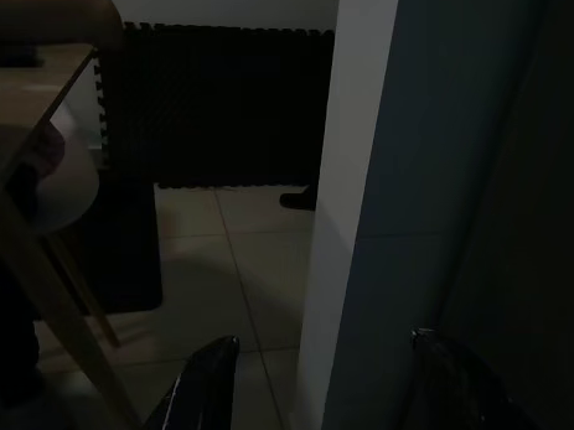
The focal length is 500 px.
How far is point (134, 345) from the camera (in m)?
1.105
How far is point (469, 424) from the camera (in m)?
0.079
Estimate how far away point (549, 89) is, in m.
0.414
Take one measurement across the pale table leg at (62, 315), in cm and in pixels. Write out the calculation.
True size ≈ 4.4 cm
Opposite edges: (48, 326), (76, 306)
Apparent size = √((76 − 48)² + (326 − 306)²) = 34 px
